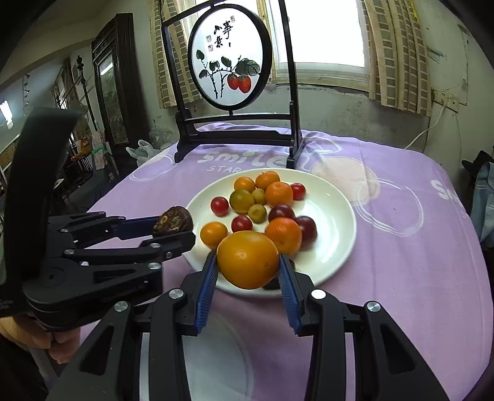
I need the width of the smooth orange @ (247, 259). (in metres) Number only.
0.037
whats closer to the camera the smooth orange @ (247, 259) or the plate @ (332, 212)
smooth orange
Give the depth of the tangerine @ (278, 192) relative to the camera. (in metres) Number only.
0.291
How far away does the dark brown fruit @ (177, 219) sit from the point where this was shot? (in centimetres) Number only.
16.2
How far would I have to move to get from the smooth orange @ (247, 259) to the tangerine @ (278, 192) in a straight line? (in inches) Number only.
7.9
